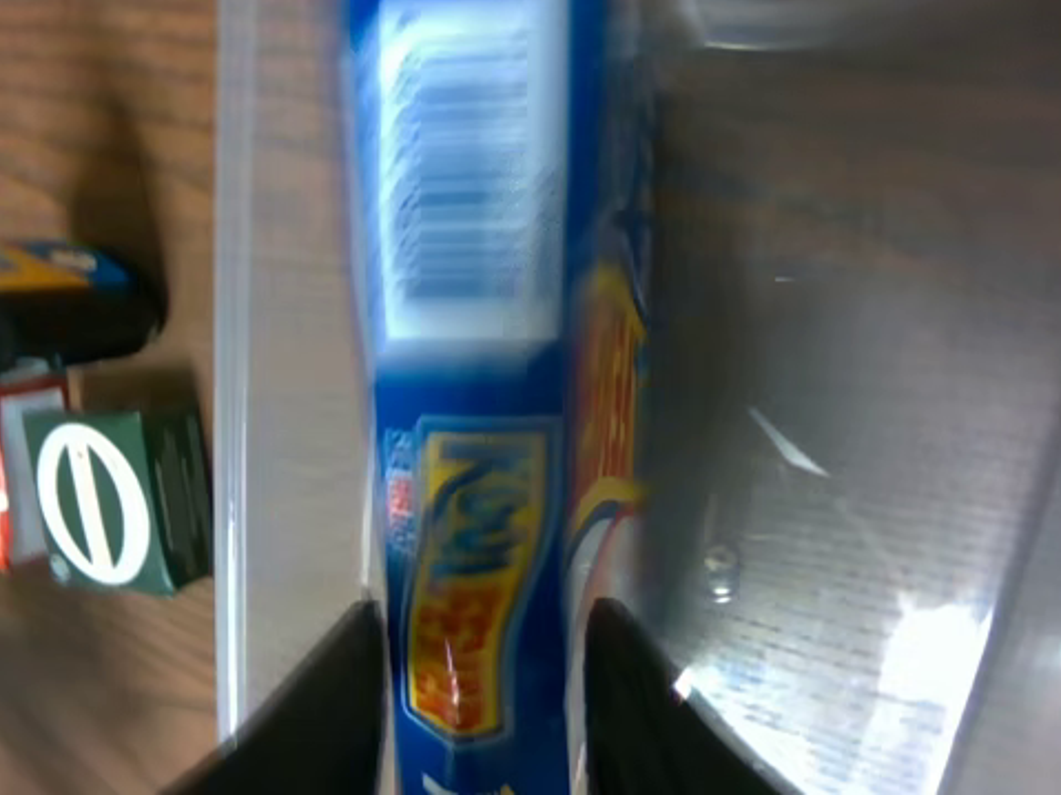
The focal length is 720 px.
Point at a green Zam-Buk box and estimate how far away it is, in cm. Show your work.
Location: (120, 461)
Edge pixels: (116, 413), (120, 588)
Apparent size = √((120 − 116)² + (588 − 413)²) = 175 px
True size ≈ 6.1 cm
Distance from the camera = focal length × true size ÷ apparent size = 720 × 6.1 ÷ 175 = 25.1 cm
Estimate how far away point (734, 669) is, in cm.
18.0
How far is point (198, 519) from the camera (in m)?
0.24
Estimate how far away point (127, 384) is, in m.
0.26
